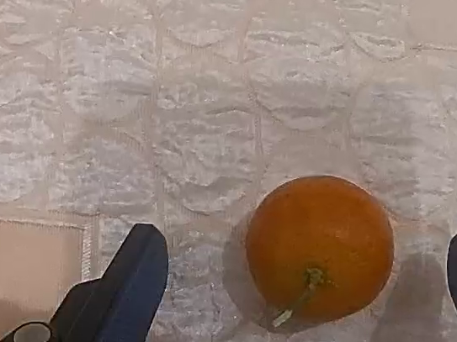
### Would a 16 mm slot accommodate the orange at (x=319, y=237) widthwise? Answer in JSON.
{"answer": false}

